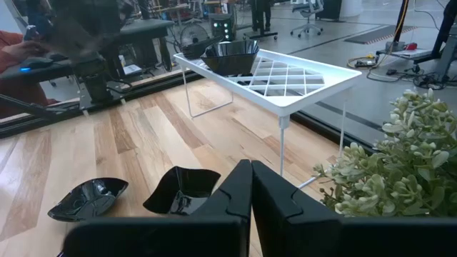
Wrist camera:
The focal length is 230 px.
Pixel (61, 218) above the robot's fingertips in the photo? no
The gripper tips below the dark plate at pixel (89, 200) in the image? no
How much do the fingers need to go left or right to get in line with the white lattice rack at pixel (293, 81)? right 7.8 centimeters
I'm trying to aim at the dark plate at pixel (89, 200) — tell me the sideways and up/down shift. left 22.3 centimeters, then down 16.9 centimeters
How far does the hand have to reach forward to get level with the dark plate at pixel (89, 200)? 19.3 centimeters
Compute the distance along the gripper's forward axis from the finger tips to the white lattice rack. 23.0 centimeters
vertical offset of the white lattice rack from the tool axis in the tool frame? up 0.4 centimeters
